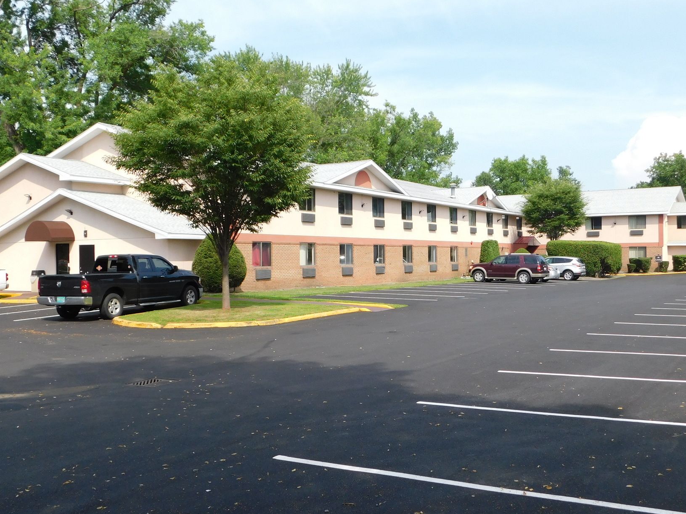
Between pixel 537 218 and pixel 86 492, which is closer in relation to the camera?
pixel 86 492

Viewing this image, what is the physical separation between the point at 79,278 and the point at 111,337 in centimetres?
437

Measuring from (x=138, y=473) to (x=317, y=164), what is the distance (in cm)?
3414

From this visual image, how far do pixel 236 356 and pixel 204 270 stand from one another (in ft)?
50.9

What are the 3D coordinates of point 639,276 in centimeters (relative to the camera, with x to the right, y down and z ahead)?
(2346, 156, 5040)

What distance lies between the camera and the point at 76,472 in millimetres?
5620

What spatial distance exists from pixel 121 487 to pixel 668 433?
208 inches

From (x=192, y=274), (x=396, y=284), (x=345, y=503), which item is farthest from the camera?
(x=396, y=284)

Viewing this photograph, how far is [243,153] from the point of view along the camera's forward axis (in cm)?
1786

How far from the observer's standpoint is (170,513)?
4.64 m

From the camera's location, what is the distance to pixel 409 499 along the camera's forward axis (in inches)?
190

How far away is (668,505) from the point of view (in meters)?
4.61

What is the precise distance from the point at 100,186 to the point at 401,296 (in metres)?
15.6

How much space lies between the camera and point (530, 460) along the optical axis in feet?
18.6

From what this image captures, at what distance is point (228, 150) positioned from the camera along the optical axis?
695 inches

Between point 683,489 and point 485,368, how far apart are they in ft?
17.8

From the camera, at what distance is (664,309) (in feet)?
66.7

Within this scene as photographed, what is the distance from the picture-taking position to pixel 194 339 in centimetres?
1465

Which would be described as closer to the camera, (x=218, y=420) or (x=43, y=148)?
(x=218, y=420)

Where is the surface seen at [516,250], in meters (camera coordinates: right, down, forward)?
(15.78, -0.58, 57.97)

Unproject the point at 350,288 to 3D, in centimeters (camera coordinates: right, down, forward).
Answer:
(37, 163, 3271)

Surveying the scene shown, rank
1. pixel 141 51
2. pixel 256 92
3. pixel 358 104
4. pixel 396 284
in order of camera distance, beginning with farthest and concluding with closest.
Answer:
pixel 358 104 → pixel 141 51 → pixel 396 284 → pixel 256 92

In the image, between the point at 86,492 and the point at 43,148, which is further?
the point at 43,148
